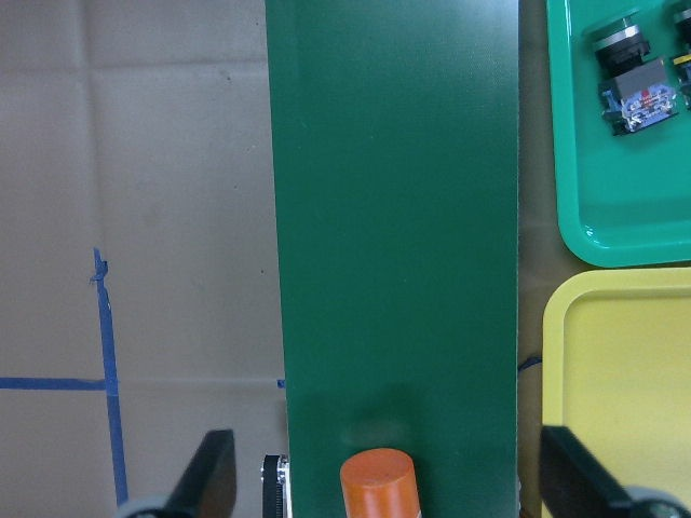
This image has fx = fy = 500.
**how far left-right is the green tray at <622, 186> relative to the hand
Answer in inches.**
right 7.4

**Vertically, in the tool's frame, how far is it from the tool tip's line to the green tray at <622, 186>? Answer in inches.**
up 3.6

